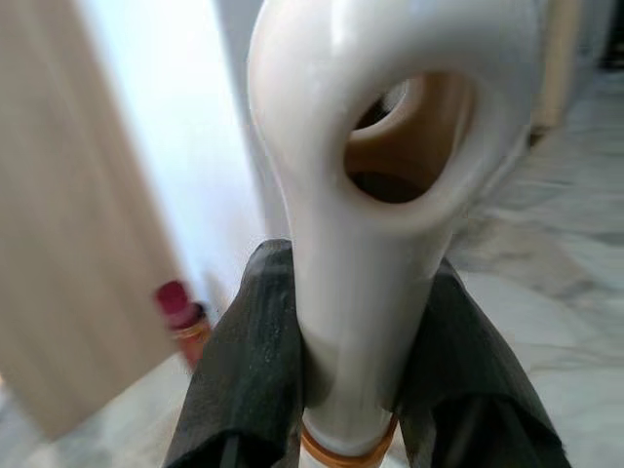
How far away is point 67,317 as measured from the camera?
0.91 meters

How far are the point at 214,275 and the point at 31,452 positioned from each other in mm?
627

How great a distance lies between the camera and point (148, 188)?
96.7 cm

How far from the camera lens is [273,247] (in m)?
0.07

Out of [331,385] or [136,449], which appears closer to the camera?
[331,385]

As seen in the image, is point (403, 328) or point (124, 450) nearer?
point (403, 328)

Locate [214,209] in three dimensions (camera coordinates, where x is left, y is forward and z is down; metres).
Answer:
(0.207, 0.802, -0.049)

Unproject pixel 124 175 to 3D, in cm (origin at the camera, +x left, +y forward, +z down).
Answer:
(44.4, 91.4, -13.5)

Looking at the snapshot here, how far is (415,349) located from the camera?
2.58 inches

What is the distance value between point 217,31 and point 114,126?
0.45 meters

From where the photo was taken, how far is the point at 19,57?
759mm

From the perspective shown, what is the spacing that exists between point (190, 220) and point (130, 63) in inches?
13.37

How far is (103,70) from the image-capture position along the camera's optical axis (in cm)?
83.5

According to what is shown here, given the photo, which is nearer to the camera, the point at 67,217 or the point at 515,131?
the point at 515,131

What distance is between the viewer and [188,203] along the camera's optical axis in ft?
2.85

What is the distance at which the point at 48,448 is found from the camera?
979 mm

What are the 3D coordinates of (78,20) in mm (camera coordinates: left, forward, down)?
(480, 797, -428)

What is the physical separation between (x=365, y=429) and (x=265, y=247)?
41 millimetres

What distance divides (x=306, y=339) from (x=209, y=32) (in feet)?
1.99

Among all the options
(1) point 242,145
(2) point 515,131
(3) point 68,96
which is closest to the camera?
(2) point 515,131

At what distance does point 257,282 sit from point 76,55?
37.62 inches

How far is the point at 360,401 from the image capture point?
0.07 m

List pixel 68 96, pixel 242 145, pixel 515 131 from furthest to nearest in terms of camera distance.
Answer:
pixel 68 96 > pixel 242 145 > pixel 515 131
